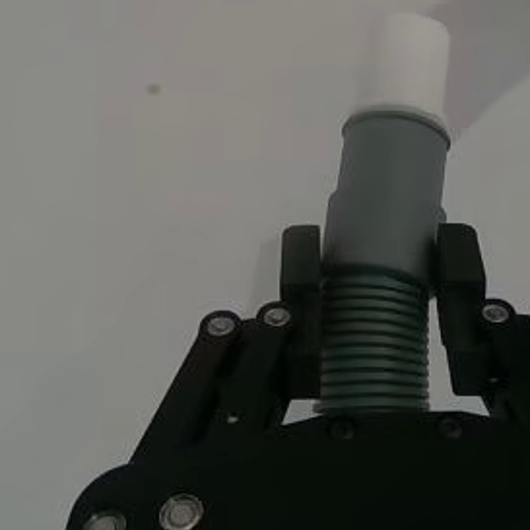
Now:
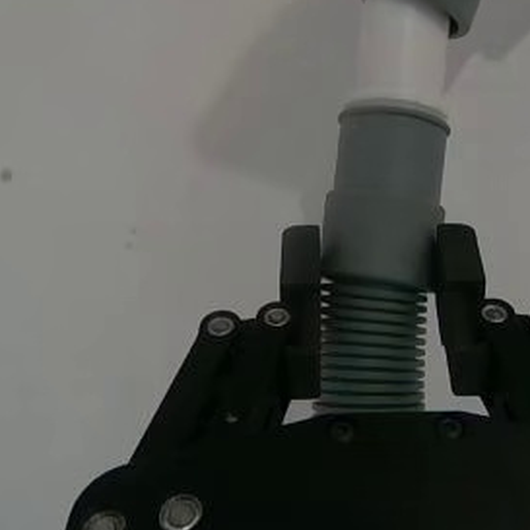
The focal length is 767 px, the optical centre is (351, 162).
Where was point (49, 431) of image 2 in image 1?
[162, 319]
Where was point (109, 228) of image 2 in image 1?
[252, 159]
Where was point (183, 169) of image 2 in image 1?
[329, 124]
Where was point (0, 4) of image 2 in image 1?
out of view
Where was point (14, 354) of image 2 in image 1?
[143, 247]
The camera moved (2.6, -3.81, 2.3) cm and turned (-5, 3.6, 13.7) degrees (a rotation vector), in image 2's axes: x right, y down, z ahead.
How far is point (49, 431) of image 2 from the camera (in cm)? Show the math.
Same point in image 1: (162, 319)
Lens distortion: small
With the camera's turn undone = (162, 319) rotated by (5, -3.6, -13.7) degrees = (149, 299)
Parallax in y = 299 - 431 = -132 px
Pixels from centre = 299 - 162 = 137 px
Depth = (focal length * move down - pixels from centre * move ahead) / parallax = (767 * (-3.81) - 137 * 2.3) / (-132) = (-2922.27 - 315.1) / (-132) = -3237.37 / (-132) = 24.5 cm
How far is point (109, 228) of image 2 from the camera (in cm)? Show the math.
Same point in image 1: (252, 159)
Lens distortion: small
With the camera's turn undone = (252, 159) rotated by (5, -3.6, -13.7) degrees = (197, 122)
Parallax in y = 122 - 228 = -106 px
Pixels from centre = 122 - 162 = -40 px
Depth = (focal length * move down - pixels from centre * move ahead) / parallax = (767 * (-3.81) - (-40) * 2.3) / (-106) = (-2922.27 - (-92)) / (-106) = -2830.27 / (-106) = 26.7 cm
